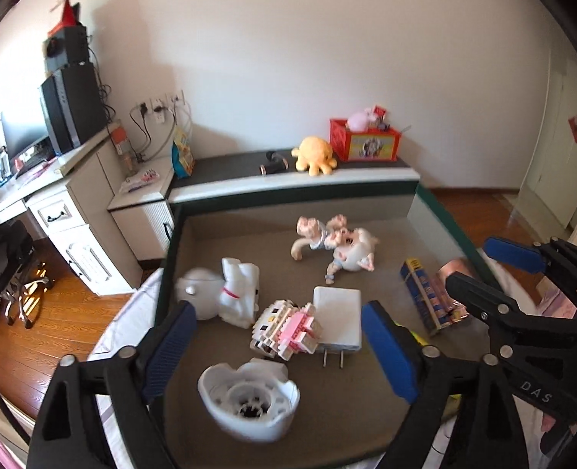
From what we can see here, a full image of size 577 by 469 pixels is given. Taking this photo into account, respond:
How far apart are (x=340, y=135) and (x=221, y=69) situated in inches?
26.04

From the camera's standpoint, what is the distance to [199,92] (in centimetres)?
92.2

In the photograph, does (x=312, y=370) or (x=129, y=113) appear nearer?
(x=312, y=370)

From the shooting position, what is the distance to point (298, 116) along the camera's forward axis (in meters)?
1.117

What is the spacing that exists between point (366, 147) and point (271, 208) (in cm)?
100.7

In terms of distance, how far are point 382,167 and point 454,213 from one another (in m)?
0.953

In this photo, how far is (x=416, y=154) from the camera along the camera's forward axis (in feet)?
4.571

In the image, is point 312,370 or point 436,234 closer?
point 312,370

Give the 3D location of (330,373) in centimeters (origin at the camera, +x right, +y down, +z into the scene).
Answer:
(3.2, 10.4, 15.2)

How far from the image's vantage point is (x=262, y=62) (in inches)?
35.12

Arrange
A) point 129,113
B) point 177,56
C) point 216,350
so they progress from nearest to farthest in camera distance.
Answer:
point 216,350 → point 177,56 → point 129,113

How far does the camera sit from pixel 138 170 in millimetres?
976

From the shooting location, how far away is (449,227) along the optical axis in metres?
0.211

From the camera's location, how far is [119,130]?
2.767 feet

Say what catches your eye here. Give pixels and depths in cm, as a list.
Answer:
- white plug (340,320): 16.5 cm
- block kitty (286,331): 14.6 cm
- box (451,232): 20.8 cm

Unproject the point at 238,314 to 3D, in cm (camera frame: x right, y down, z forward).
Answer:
(-3.7, 5.9, 16.3)

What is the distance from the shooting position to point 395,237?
0.264 metres

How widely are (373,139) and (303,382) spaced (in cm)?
114.1
